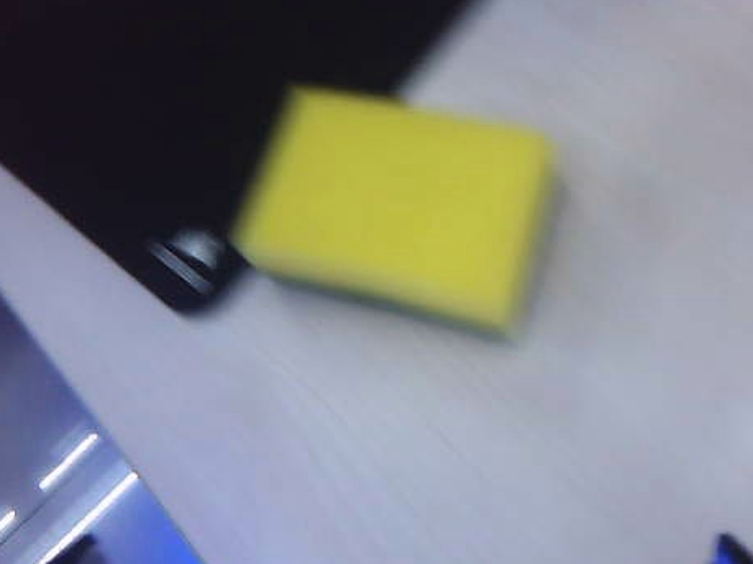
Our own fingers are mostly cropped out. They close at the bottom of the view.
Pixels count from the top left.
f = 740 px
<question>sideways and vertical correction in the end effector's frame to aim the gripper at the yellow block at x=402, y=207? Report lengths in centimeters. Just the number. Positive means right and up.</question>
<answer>(-2.0, -3.9)</answer>
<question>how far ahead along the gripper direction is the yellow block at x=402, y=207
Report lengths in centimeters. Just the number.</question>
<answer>16.5</answer>
